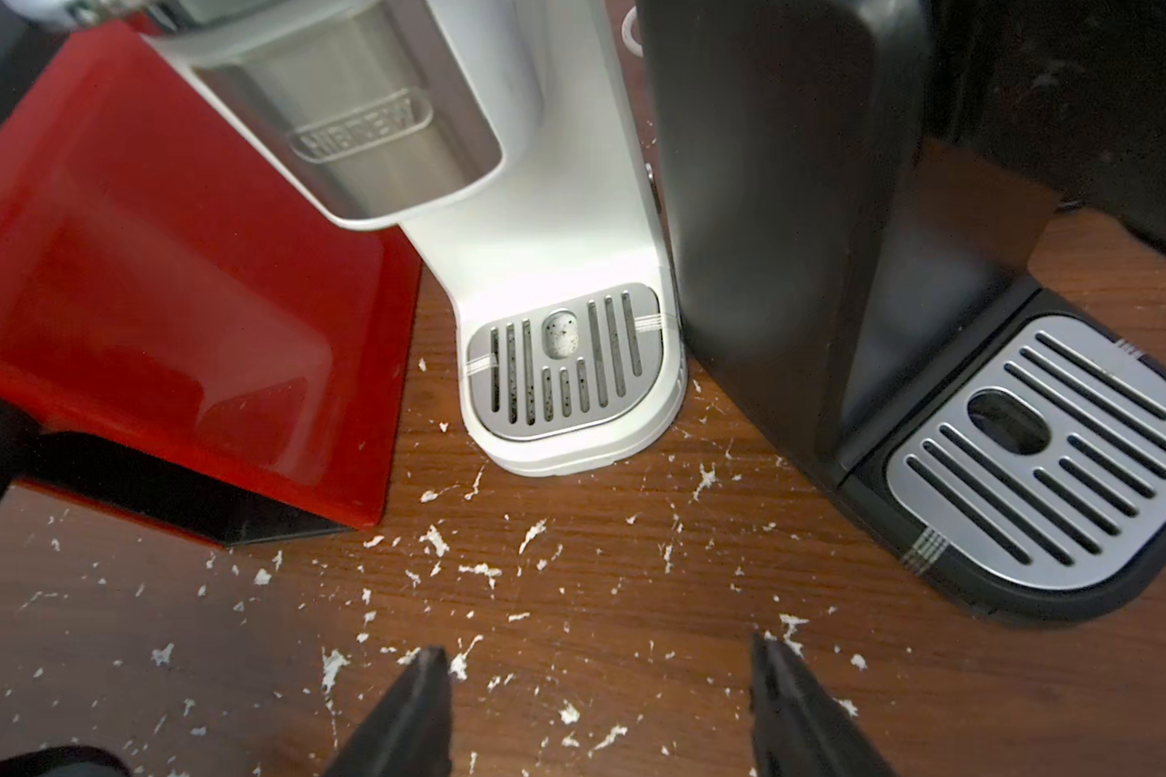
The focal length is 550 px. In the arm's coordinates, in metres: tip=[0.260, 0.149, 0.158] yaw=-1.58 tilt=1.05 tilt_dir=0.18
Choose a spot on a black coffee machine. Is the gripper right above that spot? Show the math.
Black coffee machine: at (1096, 30)
Where the gripper would land: (697, 707)
Error right in the picture: about 0.084 m
Error up in the picture: about 0.066 m
Picture right, in the arm's axes = (cos(yaw), sin(yaw)) = (cos(-1.58), sin(-1.58)) = (-0.009, -1.000)
Picture up, in the arm's axes = (-sin(yaw), cos(yaw)) = (1.000, -0.009)
Move = error right * picture right + error up * picture up = 0.084 * (-0.009, -1.000) + 0.066 * (1.000, -0.009) = (0.065, -0.085) m
New position = tip + move = (0.260, 0.149) + (0.065, -0.085) = (0.325, 0.064) m
Distance to move = sqrt(0.065^2 + (-0.085)^2) = 0.107 m
Lined up (within 0.02 m)? 0.107 >= 0.02, so no
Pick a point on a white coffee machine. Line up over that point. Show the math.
White coffee machine: at (382, 16)
Where the gripper would land: (697, 707)
Error right in the picture: about -0.020 m
Error up in the picture: about 0.099 m
Picture right, in the arm's axes = (cos(yaw), sin(yaw)) = (cos(-1.58), sin(-1.58)) = (-0.009, -1.000)
Picture up, in the arm's axes = (-sin(yaw), cos(yaw)) = (1.000, -0.009)
Move = error right * picture right + error up * picture up = -0.020 * (-0.009, -1.000) + 0.099 * (1.000, -0.009) = (0.099, 0.019) m
New position = tip + move = (0.260, 0.149) + (0.099, 0.019) = (0.359, 0.168) m
Distance to move = sqrt(0.099^2 + 0.019^2) = 0.101 m
Lined up before the move (within 0.02 m)? 0.101 >= 0.02, so no
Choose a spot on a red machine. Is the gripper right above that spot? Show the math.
Red machine: at (89, 314)
Where the gripper would land: (697, 707)
Error right in the picture: about -0.168 m
Error up in the picture: about 0.100 m
Picture right, in the arm's axes = (cos(yaw), sin(yaw)) = (cos(-1.58), sin(-1.58)) = (-0.009, -1.000)
Picture up, in the arm's axes = (-sin(yaw), cos(yaw)) = (1.000, -0.009)
Move = error right * picture right + error up * picture up = -0.168 * (-0.009, -1.000) + 0.100 * (1.000, -0.009) = (0.102, 0.167) m
New position = tip + move = (0.260, 0.149) + (0.102, 0.167) = (0.362, 0.316) m
Distance to move = sqrt(0.102^2 + 0.167^2) = 0.196 m
Lined up (within 0.02 m)? 0.196 >= 0.02, so no
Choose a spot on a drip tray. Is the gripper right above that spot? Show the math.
Drip tray: at (560, 365)
Where the gripper would land: (697, 707)
Error right in the picture: about -0.049 m
Error up in the picture: about 0.138 m
Picture right, in the arm's axes = (cos(yaw), sin(yaw)) = (cos(-1.58), sin(-1.58)) = (-0.009, -1.000)
Picture up, in the arm's axes = (-sin(yaw), cos(yaw)) = (1.000, -0.009)
Move = error right * picture right + error up * picture up = -0.049 * (-0.009, -1.000) + 0.138 * (1.000, -0.009) = (0.138, 0.048) m
New position = tip + move = (0.260, 0.149) + (0.138, 0.048) = (0.398, 0.197) m
Distance to move = sqrt(0.138^2 + 0.048^2) = 0.146 m
Lined up (within 0.02 m)? 0.146 >= 0.02, so no
